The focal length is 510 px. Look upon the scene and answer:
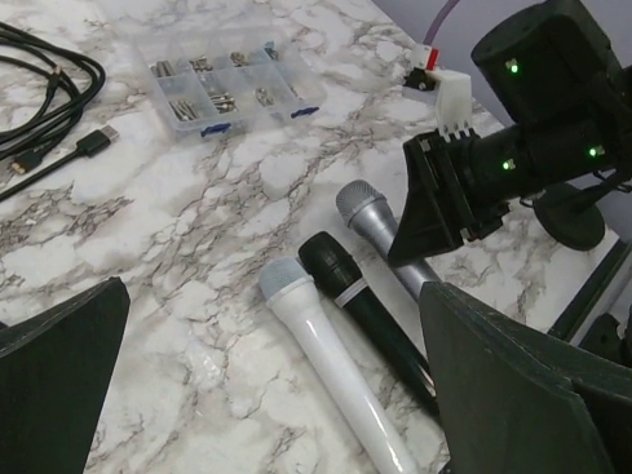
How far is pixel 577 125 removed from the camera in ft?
1.158

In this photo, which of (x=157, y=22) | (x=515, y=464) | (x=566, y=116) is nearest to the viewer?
(x=515, y=464)

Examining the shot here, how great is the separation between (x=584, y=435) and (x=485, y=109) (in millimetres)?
791

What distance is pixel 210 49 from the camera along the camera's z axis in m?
0.601

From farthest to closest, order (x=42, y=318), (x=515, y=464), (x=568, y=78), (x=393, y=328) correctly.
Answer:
(x=393, y=328) > (x=568, y=78) > (x=42, y=318) > (x=515, y=464)

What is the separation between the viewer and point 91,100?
1.723 ft

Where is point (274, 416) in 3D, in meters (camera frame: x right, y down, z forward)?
(-0.035, 0.153, 0.430)

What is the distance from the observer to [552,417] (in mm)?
76

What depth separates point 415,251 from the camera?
0.461m

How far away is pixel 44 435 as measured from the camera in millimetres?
98

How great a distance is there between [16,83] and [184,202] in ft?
0.710

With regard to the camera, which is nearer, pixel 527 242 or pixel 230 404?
pixel 230 404

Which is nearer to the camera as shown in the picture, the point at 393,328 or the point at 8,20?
the point at 393,328

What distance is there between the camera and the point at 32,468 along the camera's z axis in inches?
3.68

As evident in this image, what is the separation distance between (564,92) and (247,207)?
31.4 cm

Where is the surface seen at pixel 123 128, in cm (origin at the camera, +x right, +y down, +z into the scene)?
(-20.5, -11.5, 52.8)

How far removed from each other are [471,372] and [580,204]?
0.679 m

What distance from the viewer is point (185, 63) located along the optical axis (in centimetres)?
59.1

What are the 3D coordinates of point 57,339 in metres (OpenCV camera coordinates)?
(-0.054, 0.021, 0.104)

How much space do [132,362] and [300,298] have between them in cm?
15.0

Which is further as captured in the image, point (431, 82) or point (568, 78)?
point (431, 82)

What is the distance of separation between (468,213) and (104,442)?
33.2cm

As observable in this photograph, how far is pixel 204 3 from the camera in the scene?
68.6 cm
